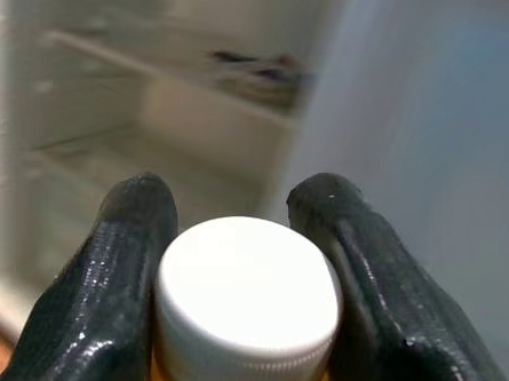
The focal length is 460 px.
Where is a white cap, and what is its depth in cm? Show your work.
Pixel: (248, 296)
Edge pixels: (157, 322), (337, 322)
Apparent span = 337 - 157 = 180 px
Physical span: about 2.5 cm
Distance = focal length * physical span / apparent span = 460 * 2.5 / 180 = 6.4 cm
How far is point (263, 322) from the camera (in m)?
0.062
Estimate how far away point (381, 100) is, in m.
0.248
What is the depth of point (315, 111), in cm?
22.6
